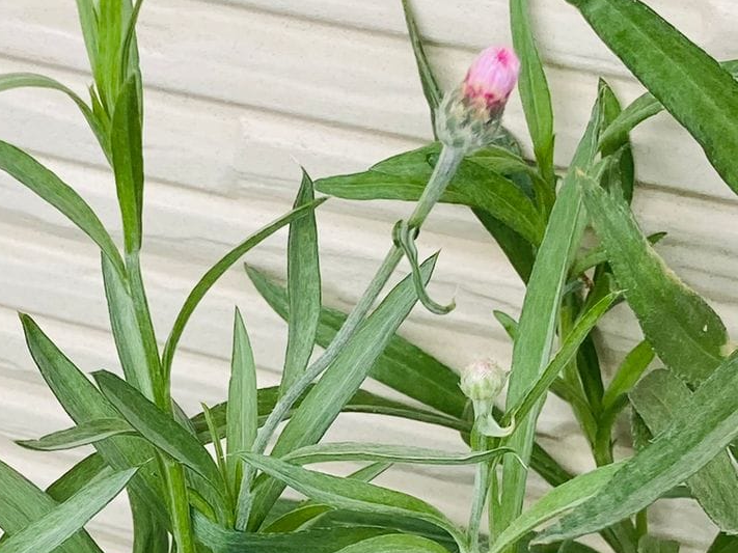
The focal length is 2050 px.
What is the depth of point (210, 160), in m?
0.417
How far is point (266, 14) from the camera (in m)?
0.399
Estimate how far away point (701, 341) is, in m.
0.345
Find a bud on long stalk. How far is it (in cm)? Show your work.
Pixel: (458, 140)
Endpoints: (238, 525), (510, 50)
Apparent size = sqrt((510 - 238)^2 + (525 - 50)^2) = 547 px
Actual size ≈ 8.3 cm
Depth = focal length * actual size / apparent size = 2050 * 8.3 / 547 = 31.1 cm
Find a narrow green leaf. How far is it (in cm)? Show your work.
Pixel: (541, 320)
Endpoints: (496, 528), (597, 99)
Apparent size = sqrt((597 - 496)^2 + (528 - 99)^2) = 441 px
Actual size ≈ 7.5 cm
Depth = focal length * actual size / apparent size = 2050 * 7.5 / 441 = 34.9 cm
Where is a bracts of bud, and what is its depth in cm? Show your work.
Pixel: (477, 102)
Endpoints: (451, 146), (509, 49)
Apparent size = sqrt((509 - 451)^2 + (146 - 49)^2) = 113 px
Actual size ≈ 1.7 cm
Depth = focal length * actual size / apparent size = 2050 * 1.7 / 113 = 30.8 cm
